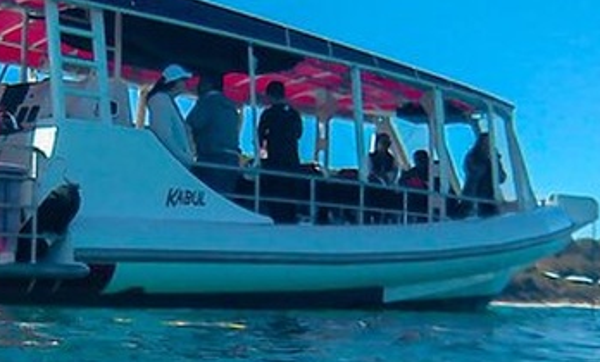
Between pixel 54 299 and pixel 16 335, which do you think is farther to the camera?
pixel 54 299

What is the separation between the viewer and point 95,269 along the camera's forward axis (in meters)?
9.87

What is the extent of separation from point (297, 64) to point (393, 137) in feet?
11.1

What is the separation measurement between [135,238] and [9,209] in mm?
1385

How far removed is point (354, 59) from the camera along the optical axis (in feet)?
43.8

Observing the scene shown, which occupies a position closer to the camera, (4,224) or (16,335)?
(16,335)

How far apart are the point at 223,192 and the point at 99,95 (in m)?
1.77

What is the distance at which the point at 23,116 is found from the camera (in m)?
11.0

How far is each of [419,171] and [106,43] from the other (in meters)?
5.54

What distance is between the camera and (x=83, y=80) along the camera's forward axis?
467 inches

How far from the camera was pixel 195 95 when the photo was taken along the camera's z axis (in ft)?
42.5

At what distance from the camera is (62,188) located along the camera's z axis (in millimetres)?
9715

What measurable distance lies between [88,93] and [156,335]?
367 cm

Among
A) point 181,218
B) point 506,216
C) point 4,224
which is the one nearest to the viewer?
point 4,224

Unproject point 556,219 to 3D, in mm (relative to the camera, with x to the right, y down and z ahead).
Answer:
(3358, 504, 16825)

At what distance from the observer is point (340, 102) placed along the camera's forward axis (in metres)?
16.0

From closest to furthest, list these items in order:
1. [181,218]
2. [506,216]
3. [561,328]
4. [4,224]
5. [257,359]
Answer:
[257,359] → [4,224] → [181,218] → [561,328] → [506,216]

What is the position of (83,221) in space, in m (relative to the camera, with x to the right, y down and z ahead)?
(-1.72, 0.32, 9.88)

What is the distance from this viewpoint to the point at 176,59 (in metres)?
12.1

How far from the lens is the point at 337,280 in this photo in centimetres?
1239

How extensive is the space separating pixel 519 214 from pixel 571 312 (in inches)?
261

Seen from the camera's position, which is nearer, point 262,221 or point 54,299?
point 54,299

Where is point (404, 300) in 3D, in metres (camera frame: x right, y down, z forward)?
(1.12, 1.29, 13.68)
